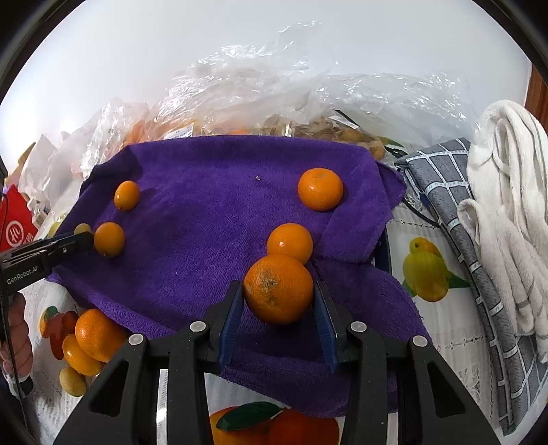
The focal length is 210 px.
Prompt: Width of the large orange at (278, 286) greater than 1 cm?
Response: Yes.

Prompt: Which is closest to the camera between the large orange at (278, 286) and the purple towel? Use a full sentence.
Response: In this photo, of the large orange at (278, 286) and the purple towel, the one closer to the camera is the large orange.

